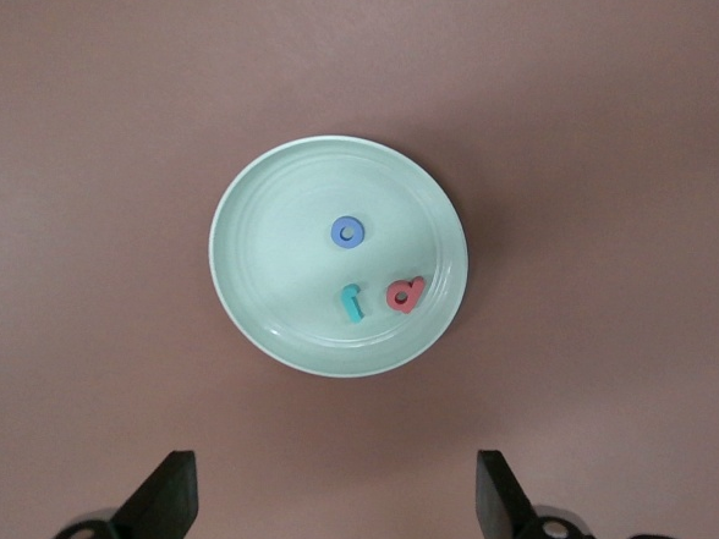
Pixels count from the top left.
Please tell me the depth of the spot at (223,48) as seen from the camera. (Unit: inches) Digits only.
13.2
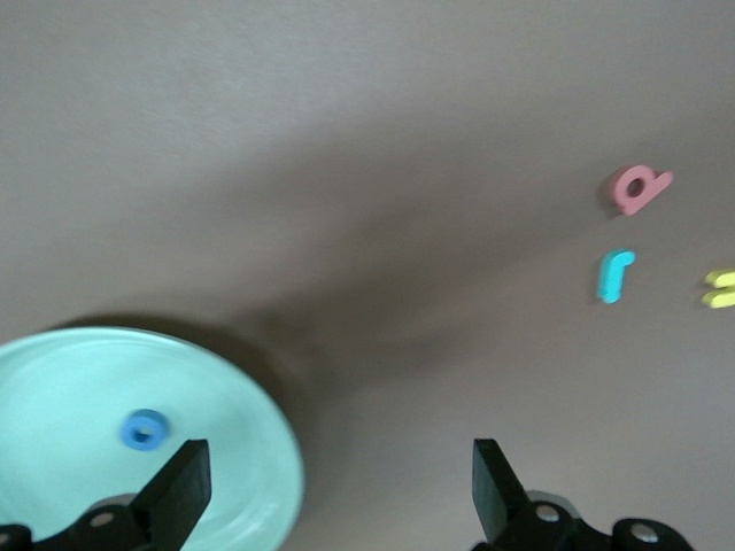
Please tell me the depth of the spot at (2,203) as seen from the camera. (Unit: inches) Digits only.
8.5
